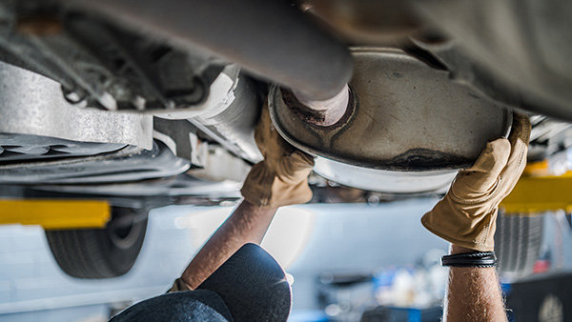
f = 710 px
How far back from the lens is the tan work glove at (481, 191), in mm? Leave out the unit.
Answer:
892
What size is the black bracelet along its longest edge, in mm? Leave out the unit.
Answer:
73
How far off is the black bracelet at (470, 259) from the tan work glove at (481, 191), in mm? Leave out the unit.
Answer:
108
